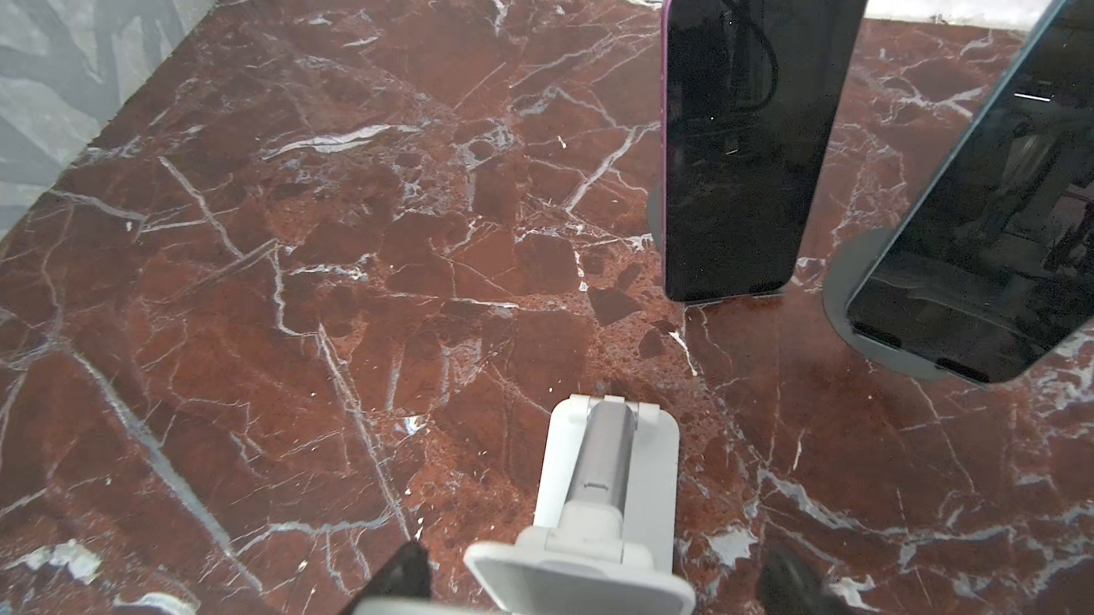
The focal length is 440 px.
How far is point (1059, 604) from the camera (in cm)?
18.3
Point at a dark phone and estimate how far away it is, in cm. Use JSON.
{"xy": [758, 19], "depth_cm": 15.4}
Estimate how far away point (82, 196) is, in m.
0.341
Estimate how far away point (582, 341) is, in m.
0.252
